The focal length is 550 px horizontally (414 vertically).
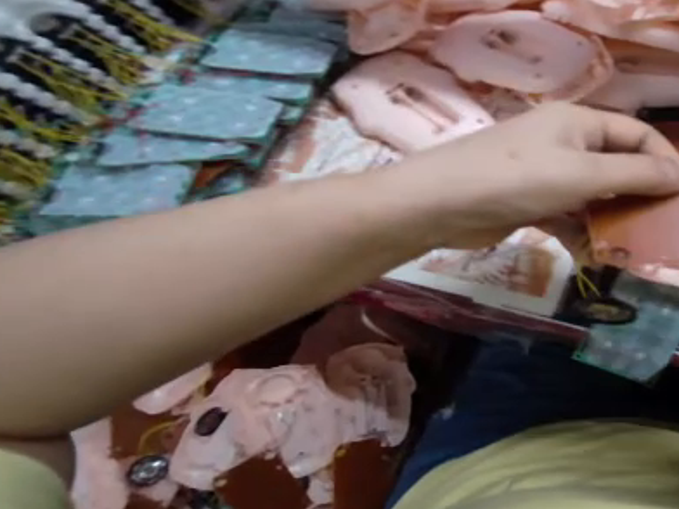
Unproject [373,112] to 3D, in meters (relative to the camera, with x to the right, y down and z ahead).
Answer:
(0.021, -0.118, 0.354)

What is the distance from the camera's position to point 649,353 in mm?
252

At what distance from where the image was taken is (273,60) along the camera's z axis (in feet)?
1.18

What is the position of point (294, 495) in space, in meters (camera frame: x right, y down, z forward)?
(-0.025, 0.256, 0.518)

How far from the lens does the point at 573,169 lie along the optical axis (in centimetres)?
16.1

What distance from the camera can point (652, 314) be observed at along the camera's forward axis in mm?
250

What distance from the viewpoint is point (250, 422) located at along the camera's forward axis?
521 millimetres

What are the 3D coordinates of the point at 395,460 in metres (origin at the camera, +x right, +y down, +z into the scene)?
(0.055, 0.240, 0.531)

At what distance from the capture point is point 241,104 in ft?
1.16

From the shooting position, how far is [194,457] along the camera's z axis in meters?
0.54

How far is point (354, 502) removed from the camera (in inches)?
20.24

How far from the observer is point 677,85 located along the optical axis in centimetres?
27.6
